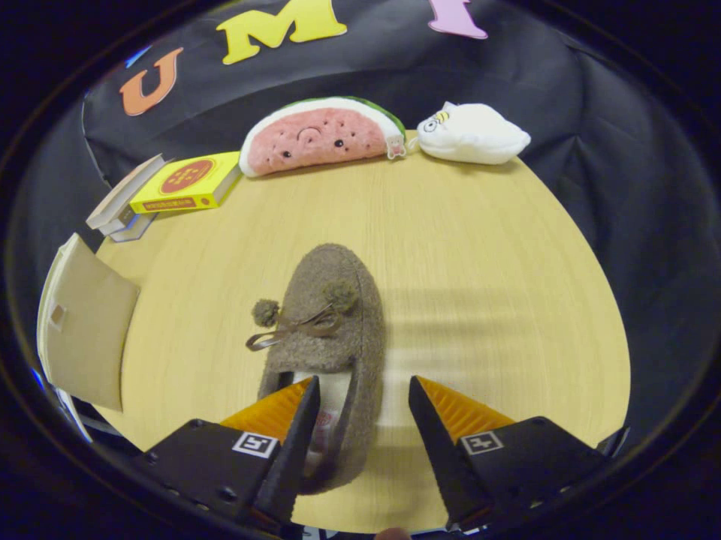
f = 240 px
Of point (399, 345) and the watermelon-slice plush near (319, 135), the lower depth value goes to point (399, 345).
The distance from the camera to the yellow box near (188, 184) comes out to 14.6 in.
The additional distance from the camera to the white plush near (474, 133), beyond point (558, 258), is 2.5 in.
Along the camera's viewing axis, the wooden table near (484, 263) is 9.1 in out.
Comparing point (298, 114) and point (370, 239), the smaller distance from the camera belongs to point (370, 239).
The 3D distance between the yellow box near (188, 184) and the white plush near (474, 133) comes to 21.2 in.
From the viewpoint, point (258, 166) is farther than point (256, 436) by approximately 12.4 in.
The distance between the lens and point (509, 163) is 15.4 in.
